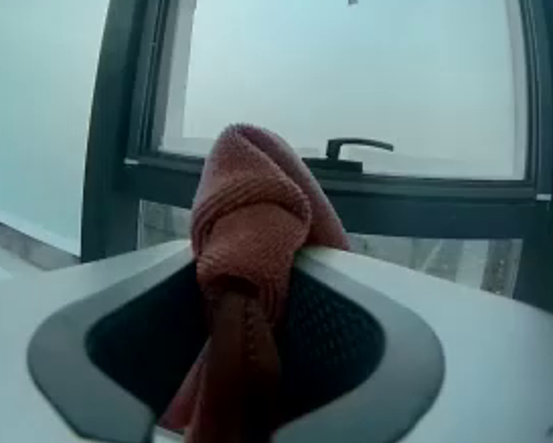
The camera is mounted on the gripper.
From the camera, how far is the spot at pixel <73, 35>?
1. 1057 millimetres 2. 631 millimetres 3. 377 millimetres 4. 225 millimetres
Answer: 2
Could you figure out which of the spot at pixel <1, 61> and the spot at pixel <207, 229> is farther away?
1. the spot at pixel <207, 229> 2. the spot at pixel <1, 61>
Answer: 2
The spot at pixel <333, 197> from the spot at pixel <314, 346>, distance?
1. 493 millimetres 2. 284 millimetres 3. 164 millimetres
Answer: 1
